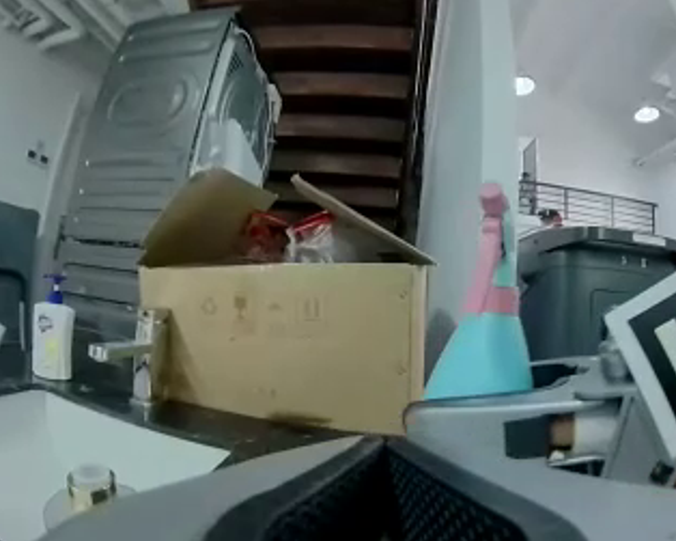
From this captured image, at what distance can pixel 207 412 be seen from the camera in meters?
0.528

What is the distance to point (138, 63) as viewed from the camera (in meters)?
0.944

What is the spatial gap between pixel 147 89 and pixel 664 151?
9.315m

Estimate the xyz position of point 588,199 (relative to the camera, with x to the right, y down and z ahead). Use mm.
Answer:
(5413, -1614, 5814)

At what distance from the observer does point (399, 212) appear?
229.9 centimetres

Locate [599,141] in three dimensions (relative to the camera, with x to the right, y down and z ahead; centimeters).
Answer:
(559.9, -290.3, 551.7)

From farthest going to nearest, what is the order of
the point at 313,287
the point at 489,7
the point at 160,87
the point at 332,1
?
the point at 332,1 > the point at 160,87 > the point at 489,7 > the point at 313,287

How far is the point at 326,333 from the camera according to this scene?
0.499 metres

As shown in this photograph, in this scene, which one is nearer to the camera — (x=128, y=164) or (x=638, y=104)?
(x=128, y=164)

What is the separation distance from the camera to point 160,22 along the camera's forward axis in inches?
37.63

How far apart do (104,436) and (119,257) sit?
63.8 cm

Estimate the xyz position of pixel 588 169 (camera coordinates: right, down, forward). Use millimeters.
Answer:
(5425, -2295, 5763)

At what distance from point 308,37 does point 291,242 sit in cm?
138.5

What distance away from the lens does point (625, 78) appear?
4.027 metres

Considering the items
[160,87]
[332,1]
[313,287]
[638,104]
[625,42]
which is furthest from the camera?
[638,104]

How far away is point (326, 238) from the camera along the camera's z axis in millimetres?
759

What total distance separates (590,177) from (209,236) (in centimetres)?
786.6

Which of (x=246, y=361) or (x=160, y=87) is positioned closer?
(x=246, y=361)

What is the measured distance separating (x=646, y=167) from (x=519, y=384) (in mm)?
9155

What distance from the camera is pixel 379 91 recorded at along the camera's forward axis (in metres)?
1.704

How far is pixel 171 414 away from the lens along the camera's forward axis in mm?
496

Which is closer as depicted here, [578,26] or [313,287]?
[313,287]

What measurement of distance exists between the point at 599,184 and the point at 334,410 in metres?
7.993
